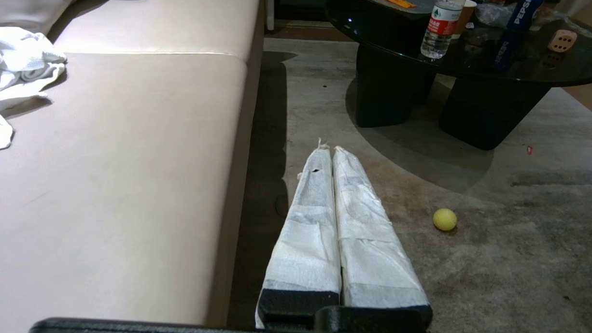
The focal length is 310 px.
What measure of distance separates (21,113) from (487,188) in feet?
4.22

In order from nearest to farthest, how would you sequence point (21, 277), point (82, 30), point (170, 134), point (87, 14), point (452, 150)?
point (21, 277) < point (170, 134) < point (82, 30) < point (87, 14) < point (452, 150)

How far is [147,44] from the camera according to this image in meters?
0.81

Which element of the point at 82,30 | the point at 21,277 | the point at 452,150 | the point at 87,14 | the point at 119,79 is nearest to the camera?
the point at 21,277

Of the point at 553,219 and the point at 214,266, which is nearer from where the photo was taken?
the point at 214,266

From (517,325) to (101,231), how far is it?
0.92 metres

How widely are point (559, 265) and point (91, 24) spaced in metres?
1.49

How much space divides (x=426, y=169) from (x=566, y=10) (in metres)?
1.80

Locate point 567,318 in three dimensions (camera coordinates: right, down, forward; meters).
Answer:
(0.685, 0.384, 0.761)

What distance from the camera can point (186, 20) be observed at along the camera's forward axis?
0.94 meters

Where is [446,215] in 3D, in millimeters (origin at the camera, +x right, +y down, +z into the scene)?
(449, 146, 915)

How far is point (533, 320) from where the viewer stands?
2.472 feet

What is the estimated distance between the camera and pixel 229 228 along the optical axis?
0.47m

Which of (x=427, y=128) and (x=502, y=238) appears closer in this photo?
(x=502, y=238)

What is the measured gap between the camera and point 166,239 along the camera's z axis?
377mm

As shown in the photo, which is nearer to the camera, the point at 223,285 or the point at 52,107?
the point at 223,285

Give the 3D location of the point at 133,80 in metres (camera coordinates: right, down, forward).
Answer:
(-0.335, -0.177, 0.652)

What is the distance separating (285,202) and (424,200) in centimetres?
46.4

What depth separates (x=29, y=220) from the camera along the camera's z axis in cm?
38.4

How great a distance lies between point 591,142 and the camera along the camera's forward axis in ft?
4.37

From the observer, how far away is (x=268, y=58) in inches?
69.13

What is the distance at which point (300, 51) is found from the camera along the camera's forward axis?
185.8 centimetres

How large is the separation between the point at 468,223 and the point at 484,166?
324mm
